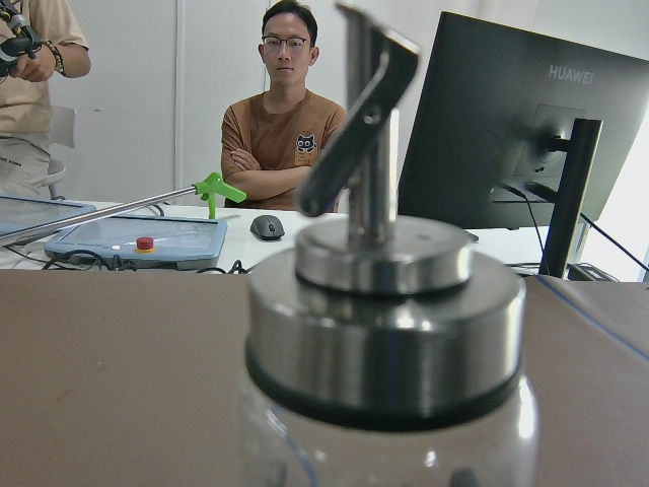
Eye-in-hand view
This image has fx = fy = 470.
> Distance of the spot at column 611, row 344 from the lens?
0.524 meters
> How far is the spot at column 611, row 344 from the spot at column 275, row 83?
1.290 meters
> Say the depth of the spot at column 286, row 458.
0.227 meters
> I need to know if the spot at column 139, row 398 is closer than 0.26 meters to the camera. (yes/no)
No
> Depth of the spot at column 268, row 450 from the viewer?
0.249 meters
> Is the spot at column 545, row 185 nearer to the point the photo was taken from than the spot at column 275, row 83? (yes/no)
Yes
